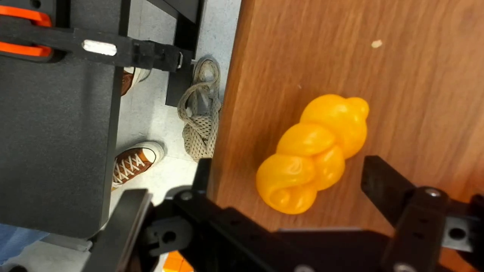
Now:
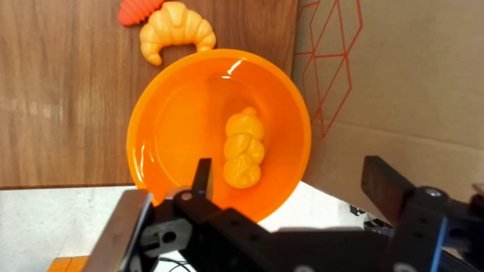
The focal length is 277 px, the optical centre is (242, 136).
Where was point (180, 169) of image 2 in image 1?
out of view
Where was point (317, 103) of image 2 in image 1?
out of view
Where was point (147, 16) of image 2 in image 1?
out of view
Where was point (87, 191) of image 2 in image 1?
hidden
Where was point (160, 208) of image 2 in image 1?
on the gripper
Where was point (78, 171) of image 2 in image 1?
out of view
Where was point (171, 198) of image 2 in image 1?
on the gripper
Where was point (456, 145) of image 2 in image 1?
out of view
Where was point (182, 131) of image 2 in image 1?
out of view
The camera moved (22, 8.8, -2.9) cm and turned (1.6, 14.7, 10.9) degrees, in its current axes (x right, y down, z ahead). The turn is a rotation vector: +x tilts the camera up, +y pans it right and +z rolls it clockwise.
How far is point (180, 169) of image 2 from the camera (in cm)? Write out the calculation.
Match in image 1: out of view, so can't triangulate
Depth ≈ 27.6 cm
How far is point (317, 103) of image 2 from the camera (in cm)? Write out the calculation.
Match in image 1: out of view, so can't triangulate
Depth ≈ 27.8 cm
